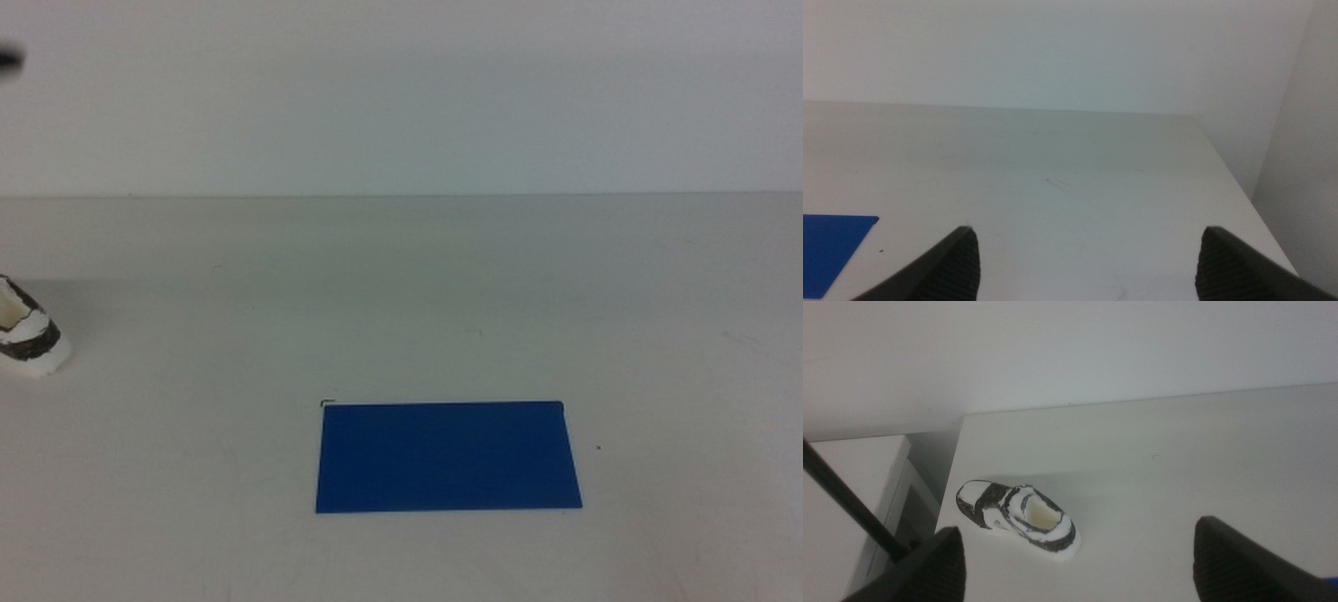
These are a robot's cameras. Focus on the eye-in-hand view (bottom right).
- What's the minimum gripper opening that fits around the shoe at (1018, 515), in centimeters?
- Approximately 5.6 cm.
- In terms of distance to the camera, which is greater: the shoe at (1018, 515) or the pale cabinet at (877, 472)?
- The pale cabinet.
